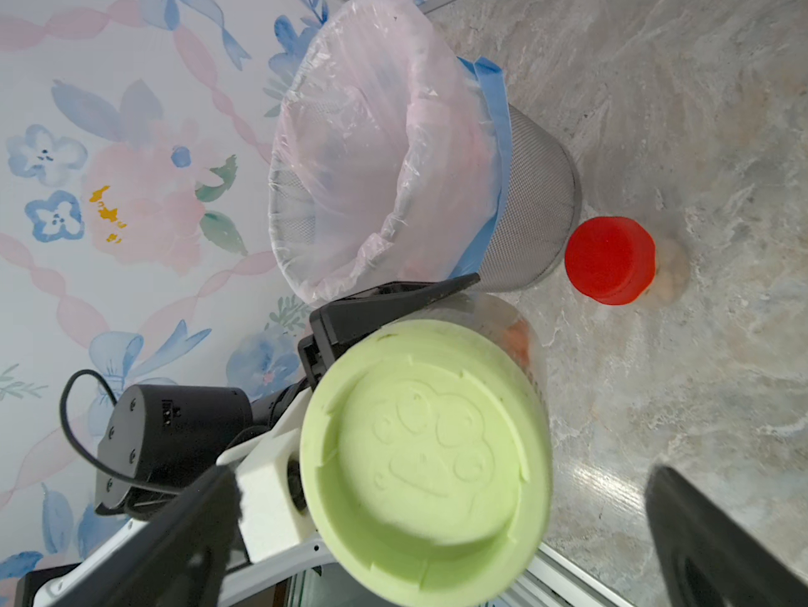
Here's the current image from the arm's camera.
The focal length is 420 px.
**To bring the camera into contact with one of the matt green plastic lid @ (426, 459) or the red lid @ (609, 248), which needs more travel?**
The red lid

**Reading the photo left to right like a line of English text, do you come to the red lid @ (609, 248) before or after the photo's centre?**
After

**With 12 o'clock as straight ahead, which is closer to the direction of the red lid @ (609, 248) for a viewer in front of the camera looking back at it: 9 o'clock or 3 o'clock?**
9 o'clock

